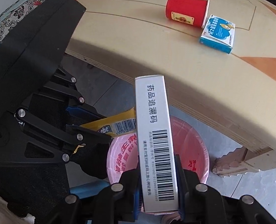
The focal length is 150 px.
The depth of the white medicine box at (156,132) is 86 mm.
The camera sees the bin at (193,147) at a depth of 396 mm.
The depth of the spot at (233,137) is 264 mm.
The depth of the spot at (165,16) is 309 mm.
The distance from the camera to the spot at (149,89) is 96 mm.
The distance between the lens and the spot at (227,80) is 207 mm.
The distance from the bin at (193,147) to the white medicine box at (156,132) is 351 mm.
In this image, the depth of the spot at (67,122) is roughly 236 mm.
